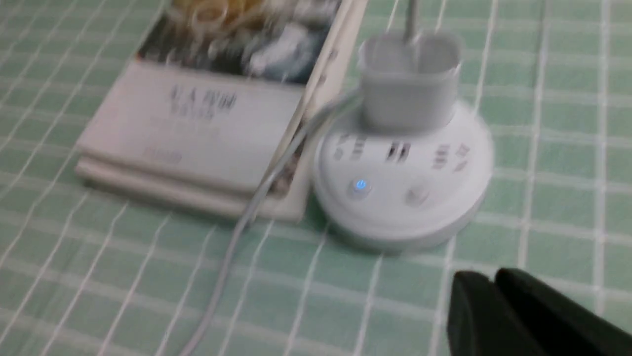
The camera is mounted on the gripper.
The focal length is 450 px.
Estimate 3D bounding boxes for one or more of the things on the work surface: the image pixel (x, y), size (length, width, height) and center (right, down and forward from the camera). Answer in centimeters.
1. round white device: [413, 179]; [13.2, 11.6, 5.5]; [6.5, -0.5, 34.0] cm

